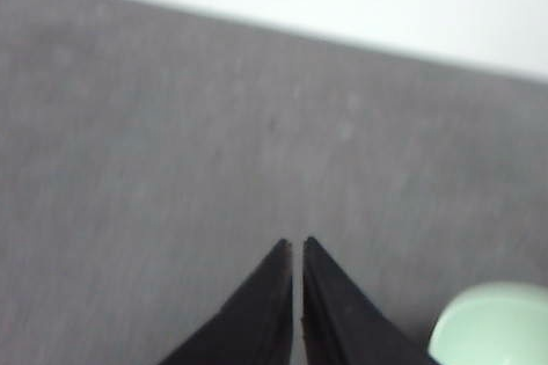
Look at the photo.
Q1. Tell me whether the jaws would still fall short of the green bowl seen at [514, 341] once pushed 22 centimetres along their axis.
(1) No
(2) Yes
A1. (1)

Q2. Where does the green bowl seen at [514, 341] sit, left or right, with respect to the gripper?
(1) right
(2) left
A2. (1)

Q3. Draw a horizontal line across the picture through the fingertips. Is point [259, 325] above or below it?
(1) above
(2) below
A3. (2)

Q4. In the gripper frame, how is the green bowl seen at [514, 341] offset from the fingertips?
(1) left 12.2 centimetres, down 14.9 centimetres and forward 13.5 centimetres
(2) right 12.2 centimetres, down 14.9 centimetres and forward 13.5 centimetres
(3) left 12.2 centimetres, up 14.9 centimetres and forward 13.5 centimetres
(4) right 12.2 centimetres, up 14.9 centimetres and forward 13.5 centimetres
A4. (2)

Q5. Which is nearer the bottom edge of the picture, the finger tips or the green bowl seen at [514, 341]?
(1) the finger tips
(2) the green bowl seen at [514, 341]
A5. (2)

